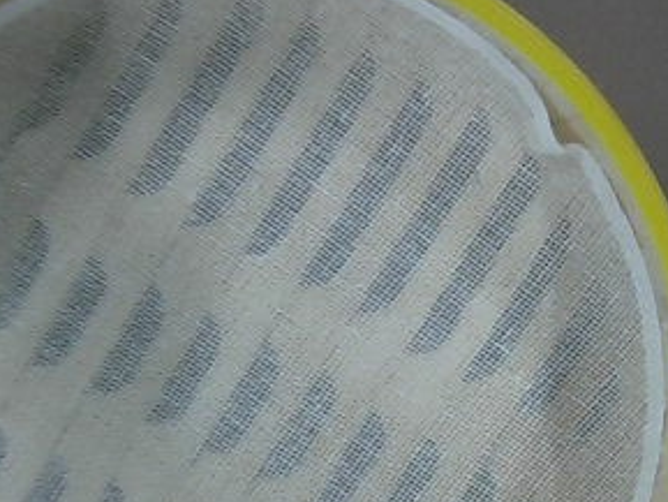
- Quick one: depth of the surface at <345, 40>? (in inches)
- 10.2 in.
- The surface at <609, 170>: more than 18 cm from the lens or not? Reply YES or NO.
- YES.
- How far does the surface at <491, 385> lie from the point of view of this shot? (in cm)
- 26.6 cm.
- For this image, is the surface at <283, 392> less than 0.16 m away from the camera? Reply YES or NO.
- NO.
